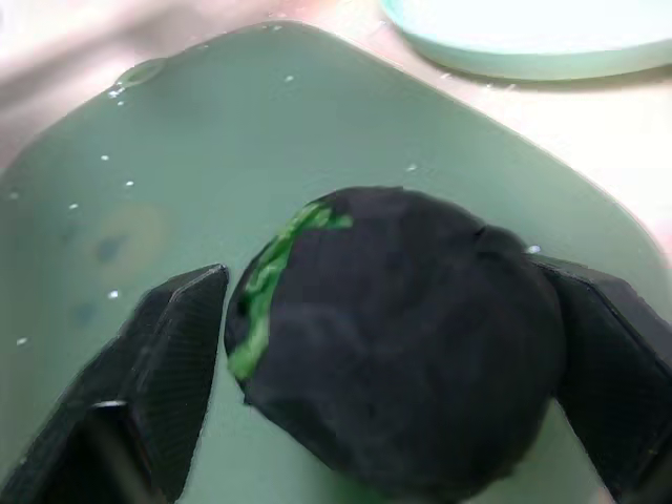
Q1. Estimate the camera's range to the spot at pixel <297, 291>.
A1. approx. 0.069 meters

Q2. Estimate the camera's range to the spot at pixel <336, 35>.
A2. approx. 0.251 meters

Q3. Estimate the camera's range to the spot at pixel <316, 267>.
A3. approx. 0.070 meters

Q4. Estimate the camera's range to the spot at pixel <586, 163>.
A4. approx. 0.143 meters

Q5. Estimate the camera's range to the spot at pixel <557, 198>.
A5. approx. 0.135 meters

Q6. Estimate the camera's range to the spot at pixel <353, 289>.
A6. approx. 0.066 meters

